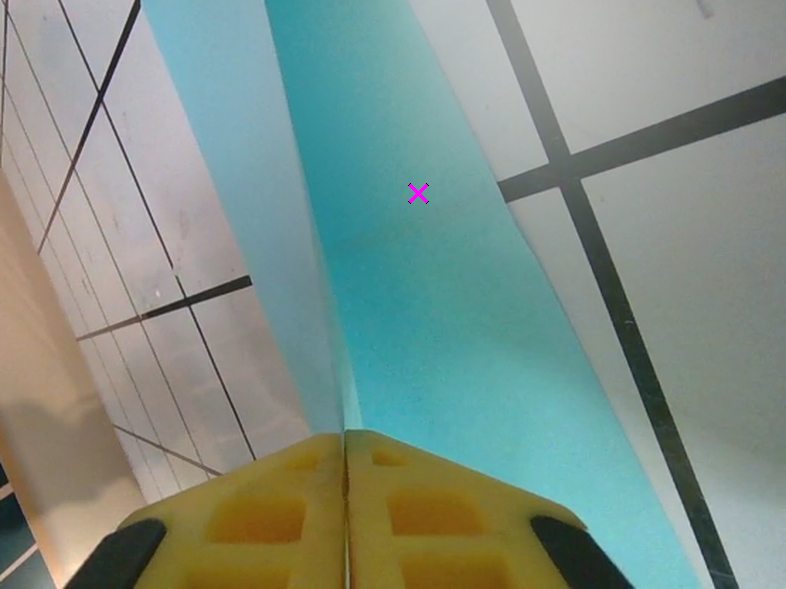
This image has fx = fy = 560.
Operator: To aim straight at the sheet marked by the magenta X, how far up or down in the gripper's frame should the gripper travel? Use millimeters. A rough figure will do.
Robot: Roughly 33 mm up.
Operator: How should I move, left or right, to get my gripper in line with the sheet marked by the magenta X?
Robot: Hmm, right.
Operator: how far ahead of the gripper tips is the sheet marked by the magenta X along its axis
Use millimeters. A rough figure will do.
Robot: 38 mm.
